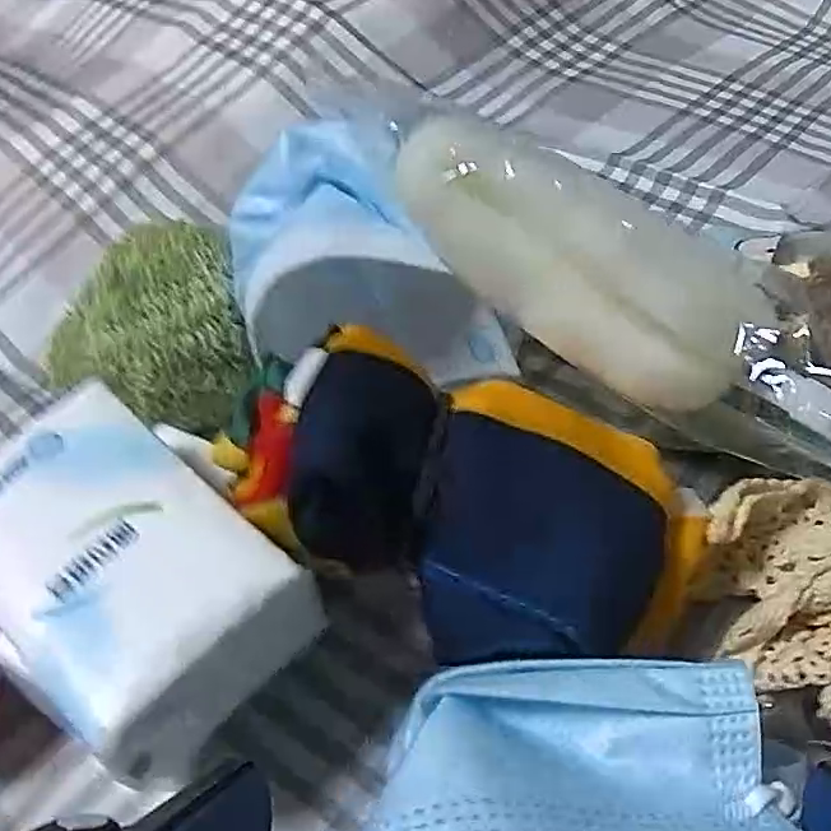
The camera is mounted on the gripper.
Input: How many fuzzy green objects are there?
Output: There is one fuzzy green object.
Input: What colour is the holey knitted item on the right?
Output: Beige or pale yellow.
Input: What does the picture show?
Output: Assorted items lie on a grey and white plaid cloth, including a white and blue packet with a barcode, light blue face masks, a fuzzy green object, a dark blue and yellow fabric item, a pale item in clear plastic and a beige knitted item.
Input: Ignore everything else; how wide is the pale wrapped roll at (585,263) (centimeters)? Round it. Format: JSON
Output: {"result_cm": 4}
